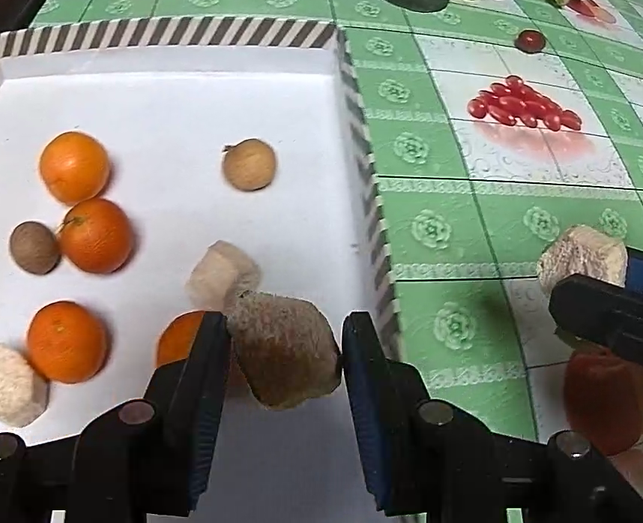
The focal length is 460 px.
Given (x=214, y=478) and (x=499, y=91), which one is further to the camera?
(x=499, y=91)

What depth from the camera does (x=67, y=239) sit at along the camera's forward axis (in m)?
0.16

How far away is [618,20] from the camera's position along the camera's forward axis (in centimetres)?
41.4

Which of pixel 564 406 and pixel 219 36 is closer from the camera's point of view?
pixel 564 406

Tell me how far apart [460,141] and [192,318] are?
182 millimetres

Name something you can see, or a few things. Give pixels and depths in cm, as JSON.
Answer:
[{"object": "dark tomato", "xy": [530, 41], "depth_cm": 31.0}, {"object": "desk", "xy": [458, 180], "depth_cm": 23.8}, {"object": "brown rough chunk", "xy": [283, 350], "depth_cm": 11.1}, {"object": "small brown fruit", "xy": [34, 247], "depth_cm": 16.4}, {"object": "white tray", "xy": [165, 90], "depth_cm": 24.3}, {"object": "round tan fruit", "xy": [249, 163], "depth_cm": 19.8}]

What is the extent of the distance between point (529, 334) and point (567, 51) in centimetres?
28.5

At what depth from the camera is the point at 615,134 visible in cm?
28.6

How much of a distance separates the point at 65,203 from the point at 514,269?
0.22 m

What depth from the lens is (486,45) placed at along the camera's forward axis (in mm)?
315

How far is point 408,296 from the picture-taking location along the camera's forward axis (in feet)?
0.65

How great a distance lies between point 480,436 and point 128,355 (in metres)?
0.14

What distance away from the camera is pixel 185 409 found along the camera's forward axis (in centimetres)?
8.3

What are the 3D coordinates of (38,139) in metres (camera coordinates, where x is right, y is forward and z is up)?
(-0.155, 0.213, 0.063)

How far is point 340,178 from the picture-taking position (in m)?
0.22

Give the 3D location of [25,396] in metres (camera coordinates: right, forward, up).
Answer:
(-0.103, 0.136, -0.052)

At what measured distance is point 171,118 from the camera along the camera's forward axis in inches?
9.14

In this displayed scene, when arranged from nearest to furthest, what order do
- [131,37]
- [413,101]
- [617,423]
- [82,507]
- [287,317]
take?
[82,507] → [287,317] → [617,423] → [131,37] → [413,101]
